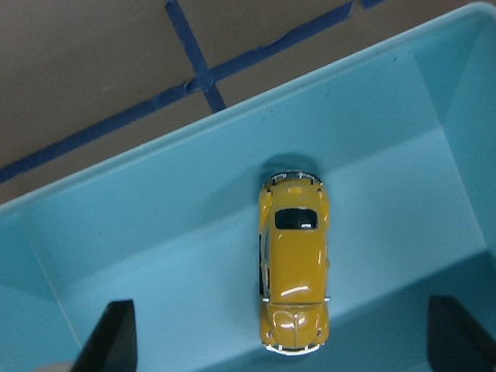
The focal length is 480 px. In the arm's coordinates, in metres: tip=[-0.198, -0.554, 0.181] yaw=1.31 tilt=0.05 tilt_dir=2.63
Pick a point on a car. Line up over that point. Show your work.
Car: pixel (295, 221)
Spot straight below the gripper: (259, 214)
Offset right in the image: about 0.022 m
Offset up in the image: about -0.002 m
Image right, in the arm's axes = (cos(yaw), sin(yaw)) = (cos(1.31), sin(1.31)) = (0.258, 0.966)
Image up, in the arm's axes = (-sin(yaw), cos(yaw)) = (-0.966, 0.258)
Move = offset right * image right + offset up * image up = 0.022 * (0.258, 0.966) + (-0.002) * (-0.966, 0.258) = (0.008, 0.021) m
Goal = tip + move = (-0.198, -0.554) + (0.008, 0.021) = (-0.190, -0.533) m
Distance to move = sqrt(0.008^2 + 0.021^2) = 0.022 m
Already lined up (within 0.02 m)? 0.022 >= 0.02, so no
